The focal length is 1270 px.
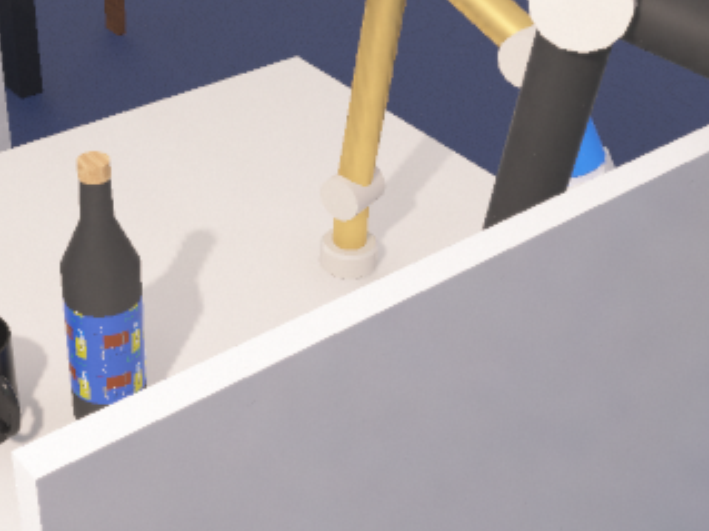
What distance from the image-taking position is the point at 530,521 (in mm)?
860

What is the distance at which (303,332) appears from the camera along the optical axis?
0.609m

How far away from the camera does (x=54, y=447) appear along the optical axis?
53.7 cm

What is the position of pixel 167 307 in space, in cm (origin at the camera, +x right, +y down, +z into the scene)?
(-21.5, 4.8, 146.1)

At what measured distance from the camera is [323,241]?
152.6 centimetres

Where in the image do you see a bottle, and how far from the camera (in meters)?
(101, 298), 1.188 meters

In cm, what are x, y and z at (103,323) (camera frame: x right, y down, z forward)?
(-23.8, 5.5, 120.5)

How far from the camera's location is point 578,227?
2.341 ft

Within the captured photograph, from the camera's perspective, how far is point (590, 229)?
72.3 centimetres

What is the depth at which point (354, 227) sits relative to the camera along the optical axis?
4.905ft

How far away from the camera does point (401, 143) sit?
1.793m
